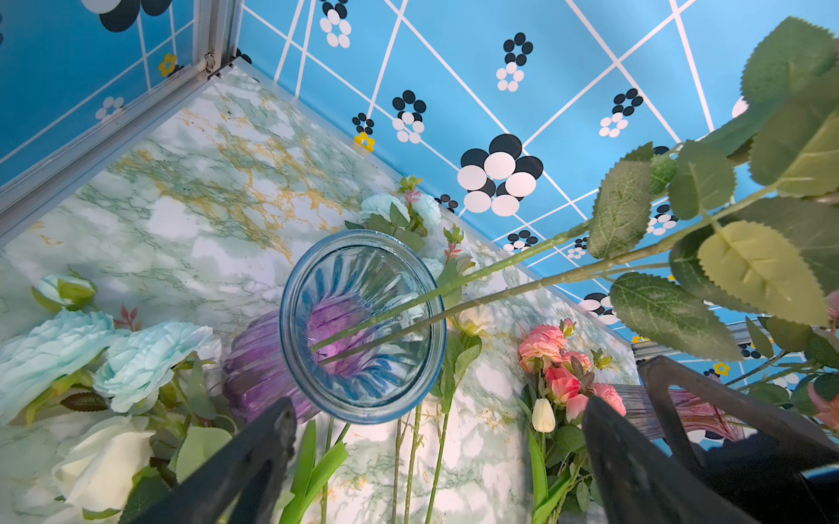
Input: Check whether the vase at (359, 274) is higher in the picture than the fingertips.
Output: Yes.
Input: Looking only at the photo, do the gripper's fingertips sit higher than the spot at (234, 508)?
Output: Yes.
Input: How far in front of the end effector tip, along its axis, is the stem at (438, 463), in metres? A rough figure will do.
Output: I'd say 0.16 m.
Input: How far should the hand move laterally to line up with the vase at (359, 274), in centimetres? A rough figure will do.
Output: Estimate: 5 cm left.
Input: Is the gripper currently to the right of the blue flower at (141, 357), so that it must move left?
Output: yes
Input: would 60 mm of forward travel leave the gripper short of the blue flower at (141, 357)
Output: yes
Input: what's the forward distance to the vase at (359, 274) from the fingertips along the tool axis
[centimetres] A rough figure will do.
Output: Roughly 11 cm ahead of the tips.
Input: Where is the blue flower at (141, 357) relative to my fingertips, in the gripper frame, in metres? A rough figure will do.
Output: Move 0.21 m left, 0.08 m down and 0.09 m forward.
